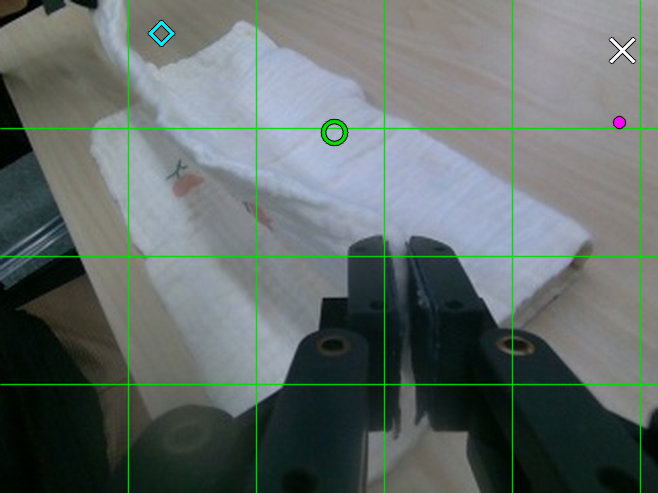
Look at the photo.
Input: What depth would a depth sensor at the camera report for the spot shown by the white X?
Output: 0.220 m
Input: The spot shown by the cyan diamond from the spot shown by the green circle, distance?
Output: 0.224 m
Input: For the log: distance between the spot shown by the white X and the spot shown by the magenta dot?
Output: 0.054 m
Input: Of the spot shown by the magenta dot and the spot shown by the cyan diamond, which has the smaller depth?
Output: the spot shown by the magenta dot
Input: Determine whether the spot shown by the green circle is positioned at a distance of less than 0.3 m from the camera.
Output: yes
